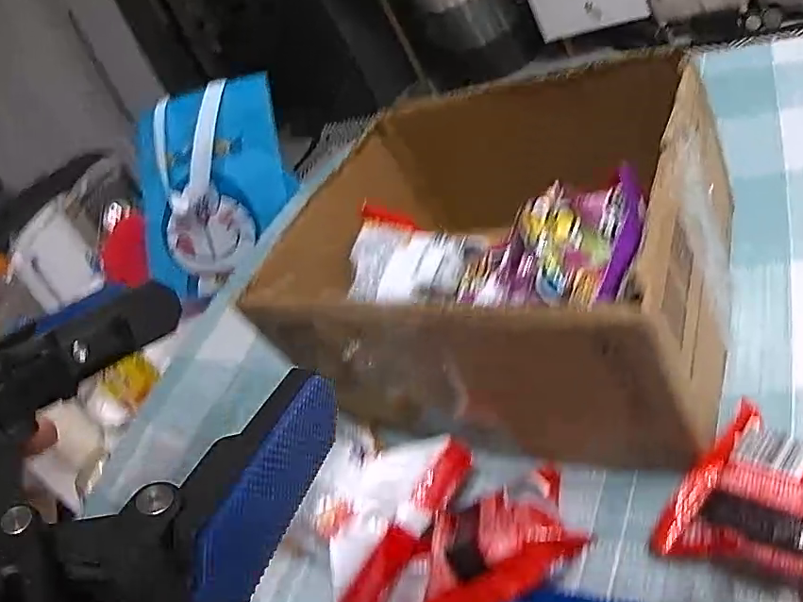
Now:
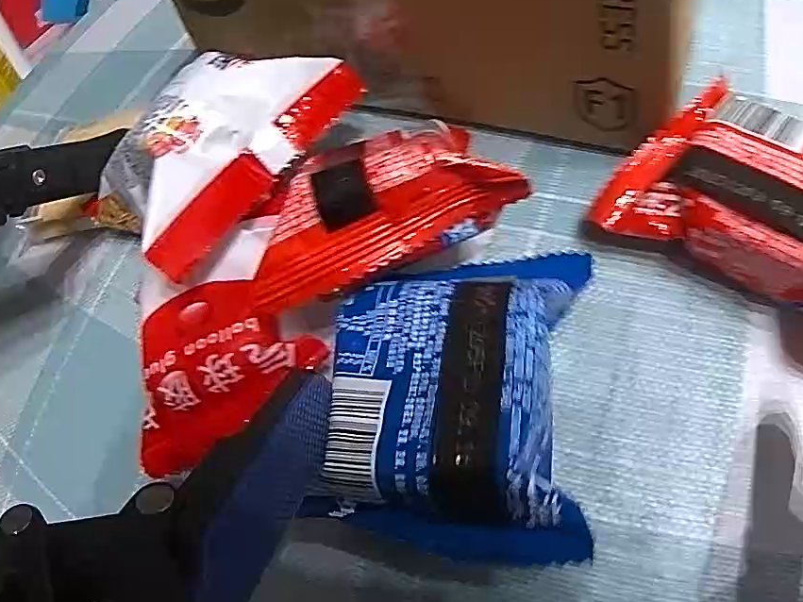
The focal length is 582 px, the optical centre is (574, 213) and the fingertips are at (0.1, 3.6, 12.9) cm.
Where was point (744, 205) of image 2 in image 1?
[756, 534]
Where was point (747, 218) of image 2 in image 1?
[759, 543]
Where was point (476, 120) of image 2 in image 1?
[561, 457]
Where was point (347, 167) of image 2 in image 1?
[468, 546]
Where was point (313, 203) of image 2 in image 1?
[449, 567]
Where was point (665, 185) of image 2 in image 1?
[700, 520]
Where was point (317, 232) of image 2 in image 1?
[456, 586]
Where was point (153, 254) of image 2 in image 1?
out of view
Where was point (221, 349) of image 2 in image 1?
out of view
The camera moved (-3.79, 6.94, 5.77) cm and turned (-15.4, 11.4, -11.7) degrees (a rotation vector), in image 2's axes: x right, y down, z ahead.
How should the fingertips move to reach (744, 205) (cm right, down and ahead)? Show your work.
In image 1: (756, 534)
Lens distortion: too large to triangulate
Estimated depth ≈ 14.7 cm
Right of the camera = (x - centre x) * depth / focal length = (744 - 574) * 14.7 / 582 = 4.3 cm
Down from the camera = (y - centre y) * depth / focal length = (205 - 213) * 14.7 / 582 = -0.2 cm
From the fingertips = (right, down, depth) - fingertips = (4.3, -0.2, 14.7) - (0.1, 3.6, 12.9) = (4.2, -3.8, 1.8) cm
Would the fingertips close on that exact spot? no
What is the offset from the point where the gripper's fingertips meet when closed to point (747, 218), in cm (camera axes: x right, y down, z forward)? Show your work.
In image 1: (759, 543)
Lens distortion: too large to triangulate
Estimated depth ≈ 14.6 cm
Right of the camera ≈ 4.5 cm
Down from the camera ≈ 0.1 cm
From the fingertips = (right, down, depth) - fingertips = (4.5, 0.1, 14.6) - (0.1, 3.6, 12.9) = (4.4, -3.5, 1.7) cm
Would the fingertips close on that exact spot? no
